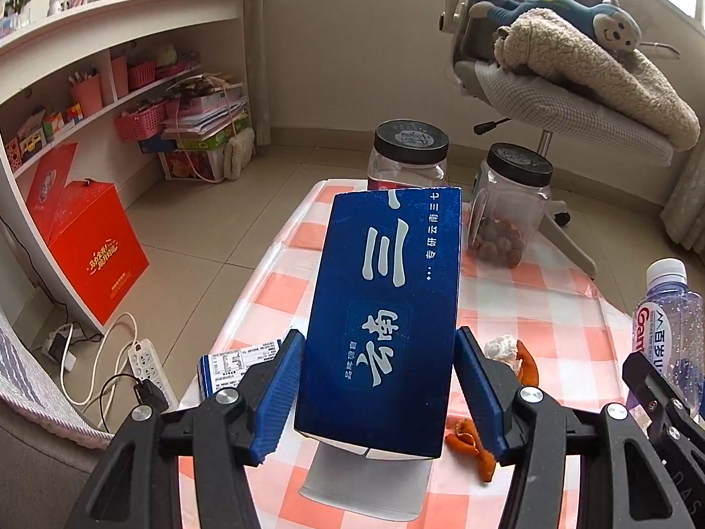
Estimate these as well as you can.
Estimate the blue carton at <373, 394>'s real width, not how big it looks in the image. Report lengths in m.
~0.055 m
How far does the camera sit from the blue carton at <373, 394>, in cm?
~10.1 cm
